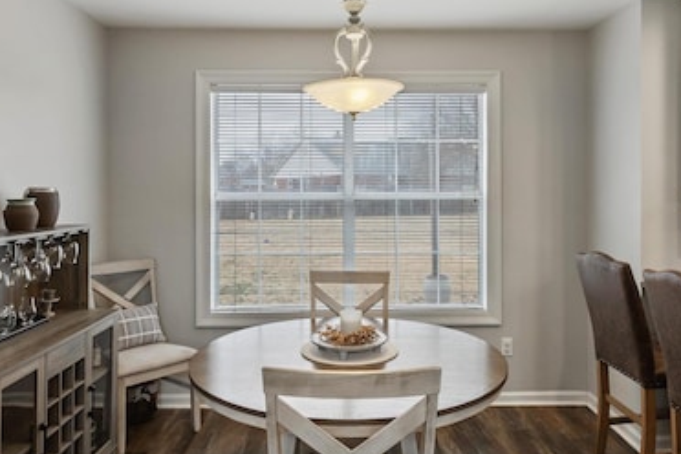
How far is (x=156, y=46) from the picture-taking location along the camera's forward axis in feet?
12.3

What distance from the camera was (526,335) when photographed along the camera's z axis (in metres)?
3.86

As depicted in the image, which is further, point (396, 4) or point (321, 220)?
point (321, 220)

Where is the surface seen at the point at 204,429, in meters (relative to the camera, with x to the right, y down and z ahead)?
(-0.80, 1.19, 3.50)

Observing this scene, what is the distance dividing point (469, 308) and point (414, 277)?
42 centimetres

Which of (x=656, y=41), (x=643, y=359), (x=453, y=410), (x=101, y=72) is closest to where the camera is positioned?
(x=453, y=410)

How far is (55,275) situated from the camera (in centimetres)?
296

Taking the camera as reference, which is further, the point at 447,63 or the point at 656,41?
the point at 447,63

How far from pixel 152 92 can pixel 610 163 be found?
2934 millimetres

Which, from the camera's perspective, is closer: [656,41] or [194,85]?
[656,41]

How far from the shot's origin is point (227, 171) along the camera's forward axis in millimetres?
3862

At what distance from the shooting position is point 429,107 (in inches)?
151

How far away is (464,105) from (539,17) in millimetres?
714

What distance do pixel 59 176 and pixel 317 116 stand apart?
5.24 feet

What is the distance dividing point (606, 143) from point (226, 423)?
2.88m

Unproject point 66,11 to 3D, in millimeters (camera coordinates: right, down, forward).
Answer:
(-1541, -1217, 3223)

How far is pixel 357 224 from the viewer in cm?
390

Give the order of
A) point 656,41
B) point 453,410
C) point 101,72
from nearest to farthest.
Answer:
point 453,410
point 656,41
point 101,72

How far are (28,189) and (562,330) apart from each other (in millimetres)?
3274

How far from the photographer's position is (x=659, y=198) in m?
3.12

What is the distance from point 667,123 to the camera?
3.11 meters

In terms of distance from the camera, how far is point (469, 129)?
3.85m

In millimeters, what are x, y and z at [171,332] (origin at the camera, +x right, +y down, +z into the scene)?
(-1107, 683, 3855)
